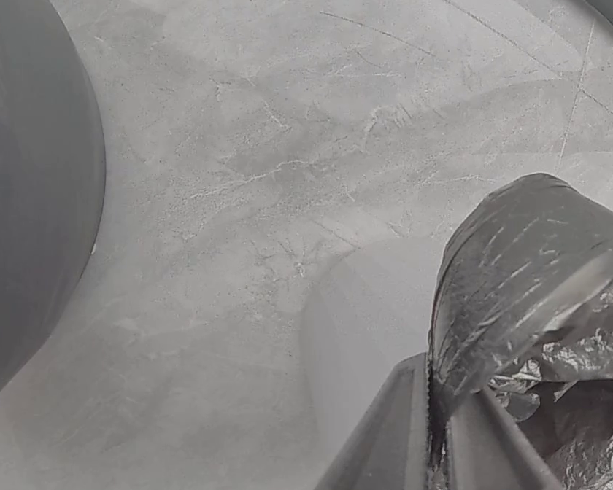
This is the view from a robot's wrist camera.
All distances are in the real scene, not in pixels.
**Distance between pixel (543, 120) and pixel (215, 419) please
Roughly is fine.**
About 18 in.

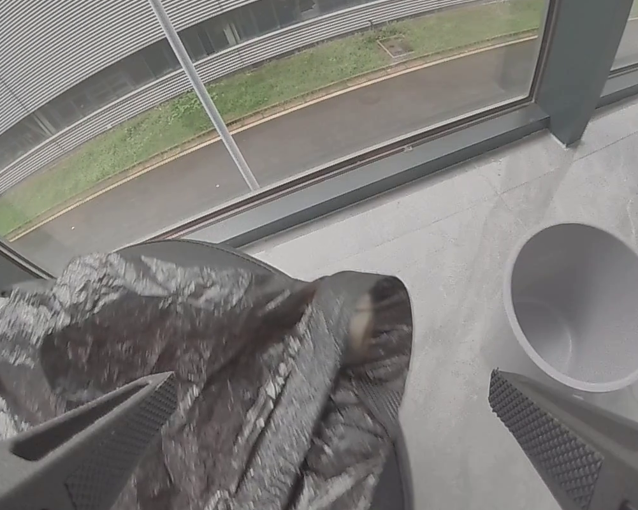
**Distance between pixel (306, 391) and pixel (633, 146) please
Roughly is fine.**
About 41 in.

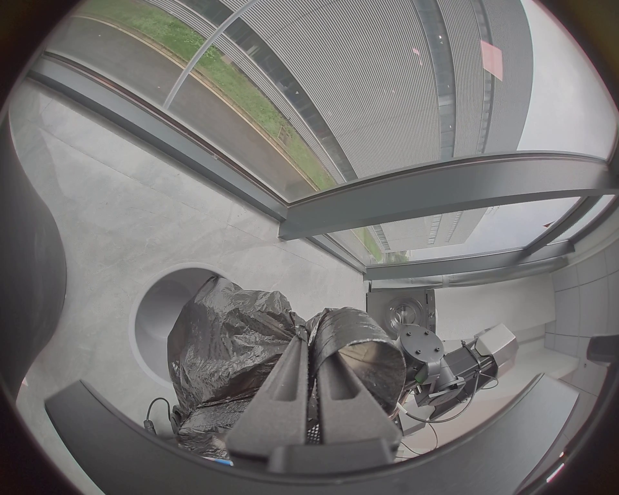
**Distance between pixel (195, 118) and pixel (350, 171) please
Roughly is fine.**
About 22 in.

